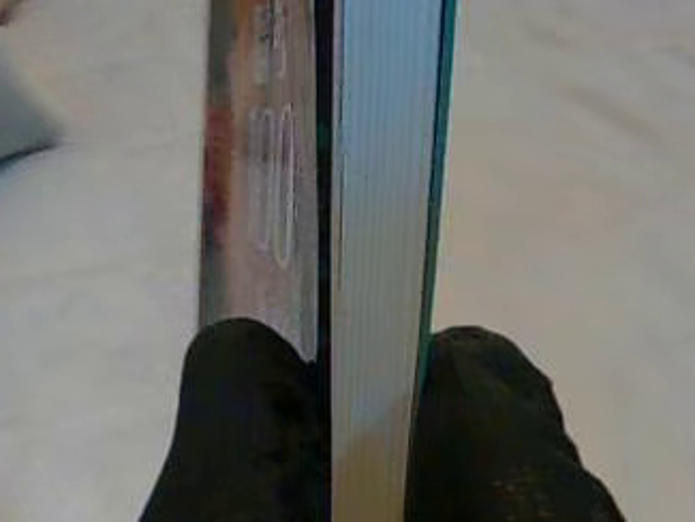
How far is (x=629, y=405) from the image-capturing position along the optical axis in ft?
1.226

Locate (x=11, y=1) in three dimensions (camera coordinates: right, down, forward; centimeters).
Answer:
(-27.3, -21.1, 69.4)

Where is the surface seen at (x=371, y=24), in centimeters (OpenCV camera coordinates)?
(0.2, -1.8, 6.9)

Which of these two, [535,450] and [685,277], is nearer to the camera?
[535,450]

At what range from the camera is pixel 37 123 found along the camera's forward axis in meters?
0.481

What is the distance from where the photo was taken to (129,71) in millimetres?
595

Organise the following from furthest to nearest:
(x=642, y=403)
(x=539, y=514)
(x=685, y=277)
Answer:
(x=685, y=277) → (x=642, y=403) → (x=539, y=514)

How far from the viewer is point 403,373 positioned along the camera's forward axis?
0.074 m

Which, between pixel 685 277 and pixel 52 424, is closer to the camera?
pixel 52 424

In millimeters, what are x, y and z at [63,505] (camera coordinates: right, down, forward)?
(-101, 87, 300)

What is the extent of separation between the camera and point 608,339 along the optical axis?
0.408m

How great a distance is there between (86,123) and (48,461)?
27.4cm

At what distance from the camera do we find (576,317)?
41.9 cm

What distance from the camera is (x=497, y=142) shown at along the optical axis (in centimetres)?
55.2

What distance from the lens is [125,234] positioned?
44.0cm

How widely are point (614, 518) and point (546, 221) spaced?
0.428 meters

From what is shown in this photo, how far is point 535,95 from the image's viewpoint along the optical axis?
0.611 m

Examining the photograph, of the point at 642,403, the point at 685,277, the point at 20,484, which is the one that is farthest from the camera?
the point at 685,277

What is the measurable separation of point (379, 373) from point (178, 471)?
1.8 centimetres

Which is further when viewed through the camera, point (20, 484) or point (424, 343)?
point (20, 484)

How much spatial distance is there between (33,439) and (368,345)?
28.5cm

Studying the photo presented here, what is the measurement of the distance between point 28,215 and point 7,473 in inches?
6.99
